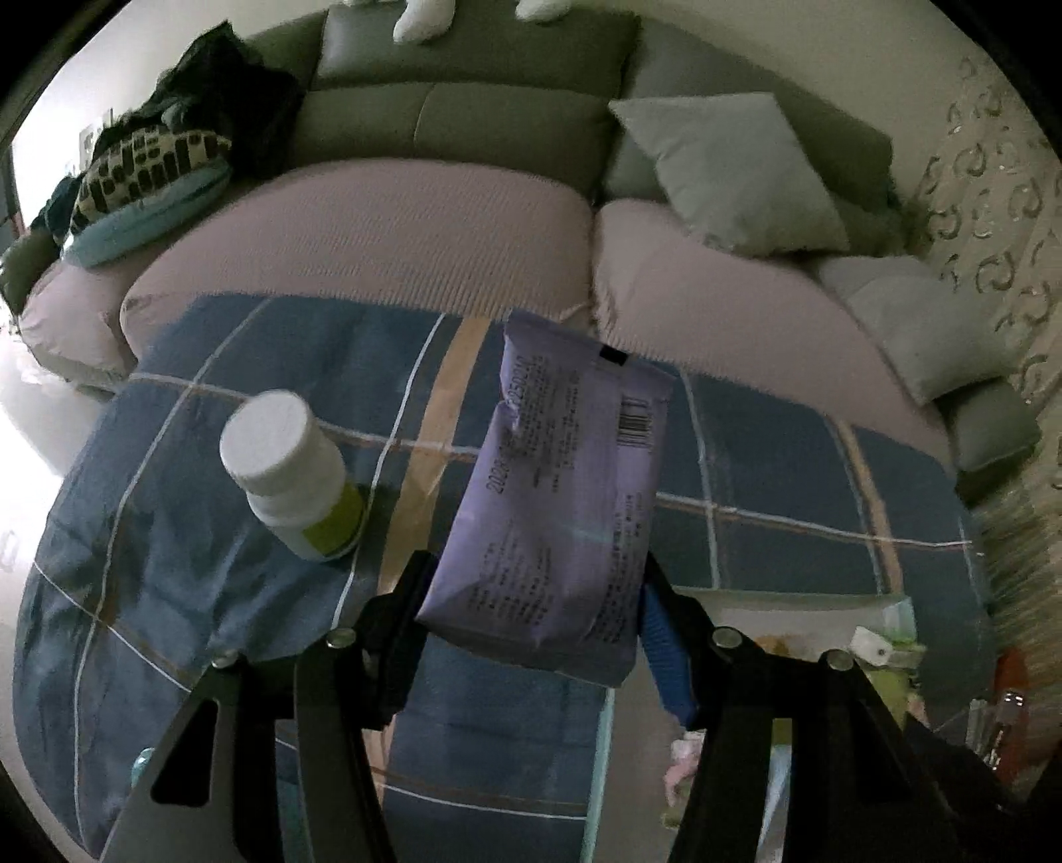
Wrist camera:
1. If the gripper were directly over the white-capped bottle at (292,470) but should be over the purple soft packet at (565,490), which way should it shift to correct the error, right or left?
[A] left
[B] right
B
2. Want the blue plaid cloth at (199,550) farther from the image centre? Push it from which side, left or right?
[A] left
[B] right
B
